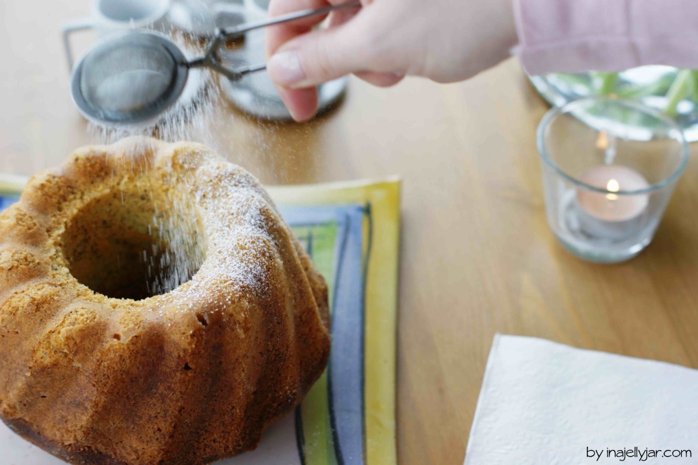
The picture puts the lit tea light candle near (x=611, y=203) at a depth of 54.3 cm.
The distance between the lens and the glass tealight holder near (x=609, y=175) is 57.1 cm.
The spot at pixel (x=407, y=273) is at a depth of 54.5 cm.
